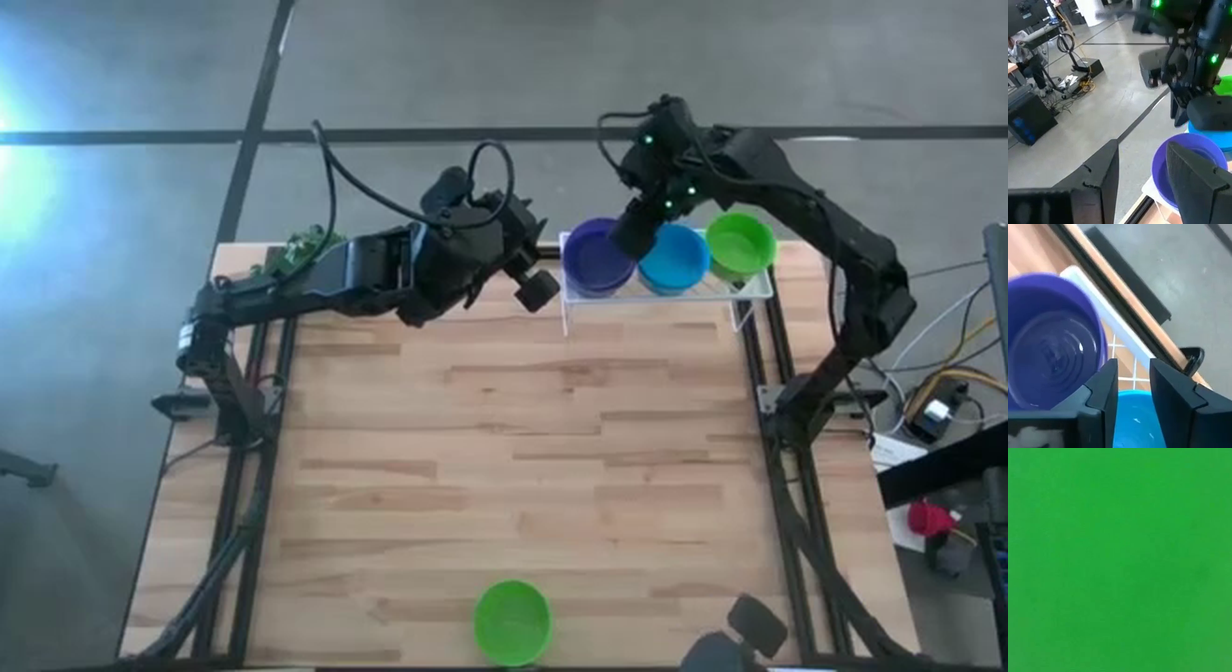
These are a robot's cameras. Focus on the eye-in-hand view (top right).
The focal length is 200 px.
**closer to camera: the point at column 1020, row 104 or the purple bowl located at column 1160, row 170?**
The purple bowl located at column 1160, row 170.

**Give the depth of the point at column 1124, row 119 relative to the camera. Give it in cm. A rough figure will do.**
227 cm.

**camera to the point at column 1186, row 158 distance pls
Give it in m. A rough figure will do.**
0.08 m.

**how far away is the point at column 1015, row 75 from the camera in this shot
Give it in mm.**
2694 mm.

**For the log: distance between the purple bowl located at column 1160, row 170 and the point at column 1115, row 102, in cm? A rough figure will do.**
226 cm.

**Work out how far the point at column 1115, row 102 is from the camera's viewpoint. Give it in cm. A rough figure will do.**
262 cm.

